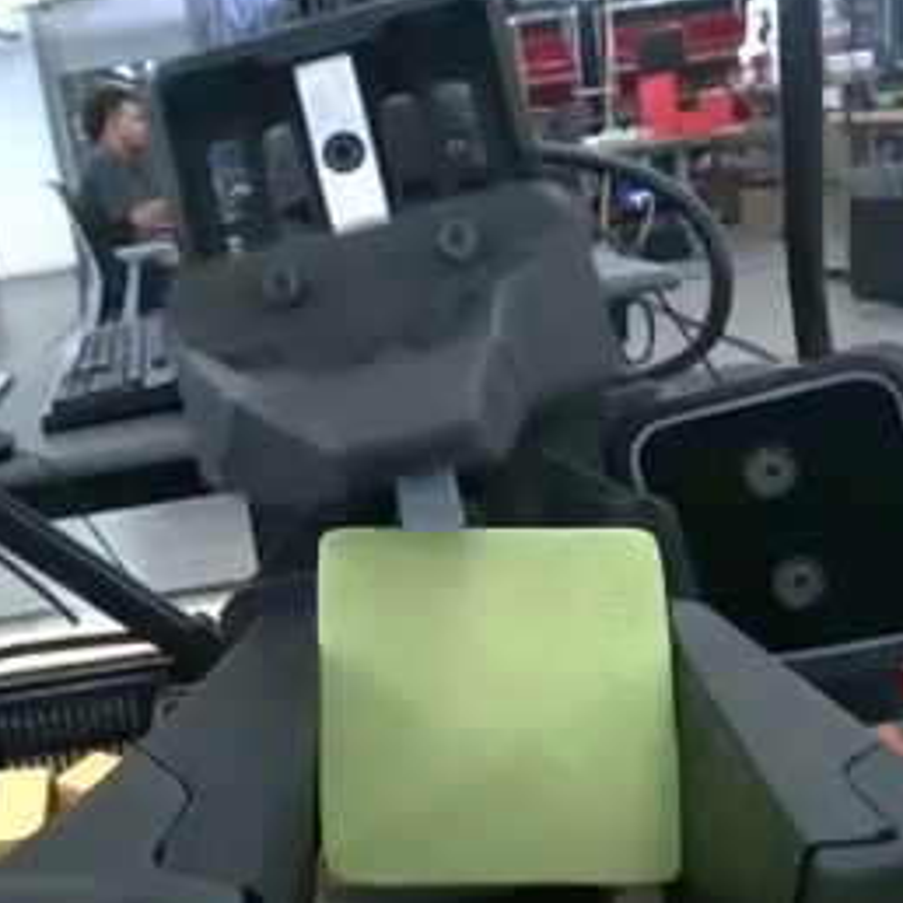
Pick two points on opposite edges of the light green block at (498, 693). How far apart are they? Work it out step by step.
True size ≈ 2.8 cm
Edges: (498, 530), (498, 883)
Size in pixels = 883 − 530 = 353 px
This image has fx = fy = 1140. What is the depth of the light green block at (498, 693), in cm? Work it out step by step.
Depth = focal length × true size ÷ size in pixels = 1140 × 2.8 ÷ 353 = 9.0 cm
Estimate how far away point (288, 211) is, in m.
0.181
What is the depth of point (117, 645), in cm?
71.1
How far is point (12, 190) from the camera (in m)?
4.451
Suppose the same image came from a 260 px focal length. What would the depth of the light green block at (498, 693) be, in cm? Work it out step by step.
Depth = focal length × true size ÷ size in pixels = 260 × 2.8 ÷ 353 = 2.1 cm
